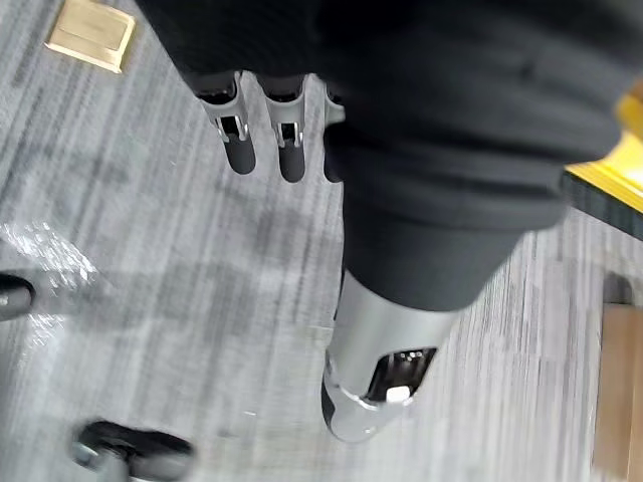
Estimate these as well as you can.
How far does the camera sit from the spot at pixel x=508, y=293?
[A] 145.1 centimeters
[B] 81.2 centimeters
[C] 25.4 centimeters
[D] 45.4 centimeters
[B] 81.2 centimeters
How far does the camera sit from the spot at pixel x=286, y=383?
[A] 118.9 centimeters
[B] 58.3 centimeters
[B] 58.3 centimeters
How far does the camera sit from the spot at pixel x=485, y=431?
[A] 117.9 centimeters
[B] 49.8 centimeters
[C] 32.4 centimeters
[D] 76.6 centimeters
[D] 76.6 centimeters
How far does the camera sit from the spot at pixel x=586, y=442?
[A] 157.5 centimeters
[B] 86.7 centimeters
[B] 86.7 centimeters
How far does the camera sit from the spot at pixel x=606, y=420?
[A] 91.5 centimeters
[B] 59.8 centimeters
[A] 91.5 centimeters
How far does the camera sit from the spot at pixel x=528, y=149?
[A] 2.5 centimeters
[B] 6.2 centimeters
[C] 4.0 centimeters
[B] 6.2 centimeters
